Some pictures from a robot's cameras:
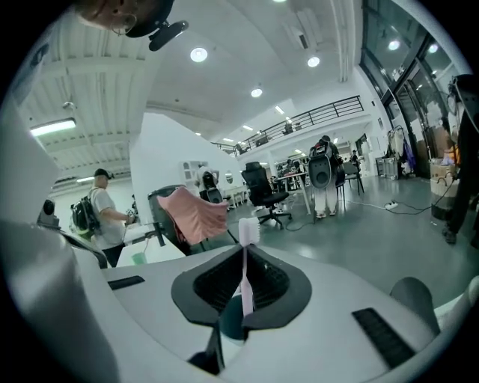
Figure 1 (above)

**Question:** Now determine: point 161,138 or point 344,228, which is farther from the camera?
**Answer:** Point 161,138 lies farther out.

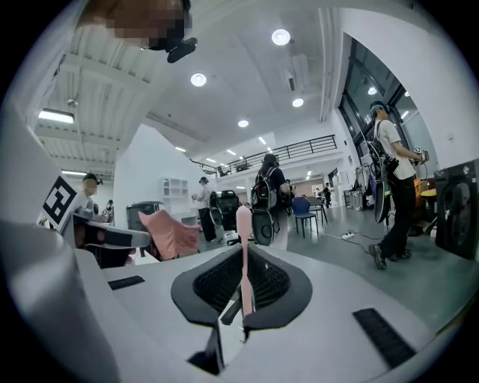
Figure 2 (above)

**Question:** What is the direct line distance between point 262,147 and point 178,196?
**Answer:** Around 5.93 m.

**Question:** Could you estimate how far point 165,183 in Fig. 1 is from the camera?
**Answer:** 2.51 m or so.

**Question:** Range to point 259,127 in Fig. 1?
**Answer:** I'd say 6.94 m.

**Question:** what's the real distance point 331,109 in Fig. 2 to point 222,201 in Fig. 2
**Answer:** They're about 6.29 m apart.

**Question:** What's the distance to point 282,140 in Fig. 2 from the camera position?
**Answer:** Close to 6.11 m.

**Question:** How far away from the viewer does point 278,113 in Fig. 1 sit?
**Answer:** Around 5.82 m.

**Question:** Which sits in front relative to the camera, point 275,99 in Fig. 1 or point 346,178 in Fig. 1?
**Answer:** The closer one is point 346,178 in Fig. 1.

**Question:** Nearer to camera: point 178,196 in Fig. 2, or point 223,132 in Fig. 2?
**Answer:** Point 178,196 in Fig. 2 is in front.

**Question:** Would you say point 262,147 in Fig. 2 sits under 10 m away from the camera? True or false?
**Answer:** true

